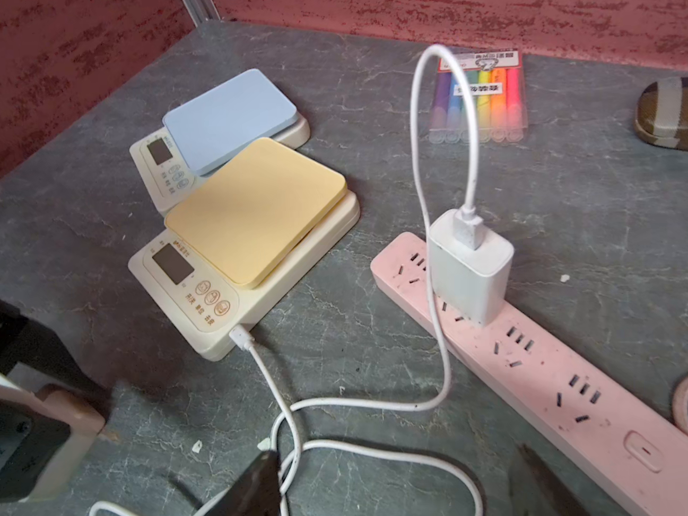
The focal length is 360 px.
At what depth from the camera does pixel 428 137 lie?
0.373 meters

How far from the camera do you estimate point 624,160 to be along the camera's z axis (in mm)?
294

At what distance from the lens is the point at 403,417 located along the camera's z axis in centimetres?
22.9

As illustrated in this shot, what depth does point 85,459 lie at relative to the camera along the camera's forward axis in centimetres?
27.3

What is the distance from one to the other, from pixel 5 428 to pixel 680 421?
339 mm

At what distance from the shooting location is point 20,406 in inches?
7.00

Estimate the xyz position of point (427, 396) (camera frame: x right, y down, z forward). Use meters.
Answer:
(0.057, 0.087, 0.232)

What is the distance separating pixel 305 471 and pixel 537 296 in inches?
7.70

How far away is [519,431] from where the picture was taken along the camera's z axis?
20.5cm

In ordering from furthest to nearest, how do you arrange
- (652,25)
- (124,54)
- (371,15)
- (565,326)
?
(124,54) > (371,15) > (652,25) > (565,326)

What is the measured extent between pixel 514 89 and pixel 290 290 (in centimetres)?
29.5

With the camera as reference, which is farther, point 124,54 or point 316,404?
point 124,54

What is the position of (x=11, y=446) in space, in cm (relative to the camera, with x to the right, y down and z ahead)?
(-13.9, 7.5, 16.9)

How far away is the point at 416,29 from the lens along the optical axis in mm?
507

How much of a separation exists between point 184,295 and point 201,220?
0.063 m

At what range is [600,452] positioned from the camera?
0.166 metres

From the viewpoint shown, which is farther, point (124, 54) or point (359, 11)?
point (124, 54)

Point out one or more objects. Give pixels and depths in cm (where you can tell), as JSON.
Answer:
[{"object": "white cable", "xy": [446, 375]}, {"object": "white charger", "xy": [471, 271], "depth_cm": 18.0}, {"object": "pink power strip", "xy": [575, 375], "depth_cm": 18.8}]
